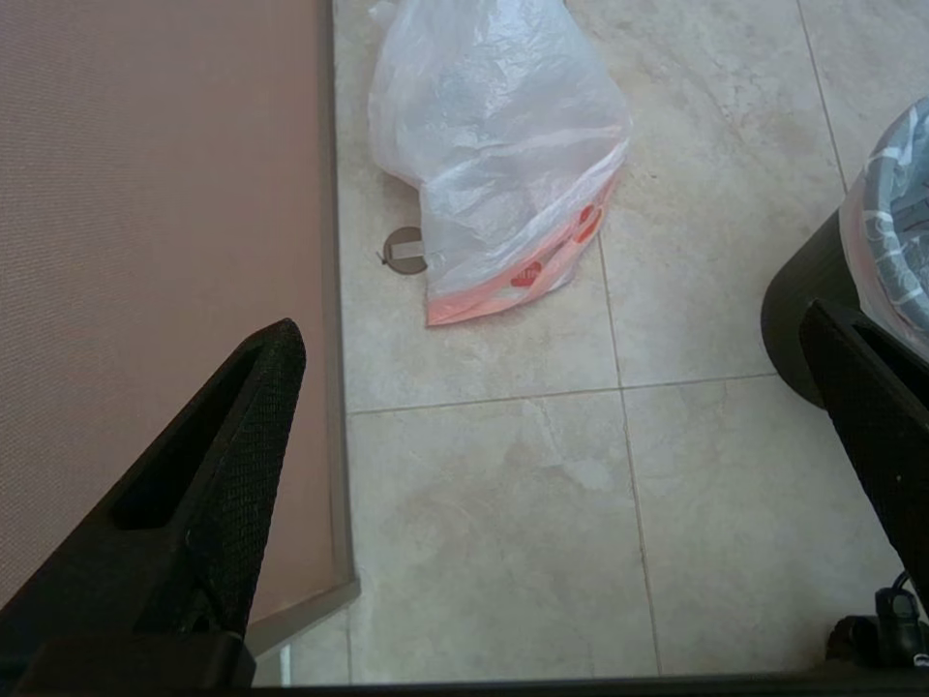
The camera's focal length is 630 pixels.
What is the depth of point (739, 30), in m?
0.823
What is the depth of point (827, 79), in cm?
80.3
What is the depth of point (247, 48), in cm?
52.2
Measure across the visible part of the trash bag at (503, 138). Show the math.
Physical size ≈ 26.3 cm
Opposite edges: (393, 174), (623, 100)
Size in pixels = √((623 - 393)² + (174 - 100)²) = 242 px
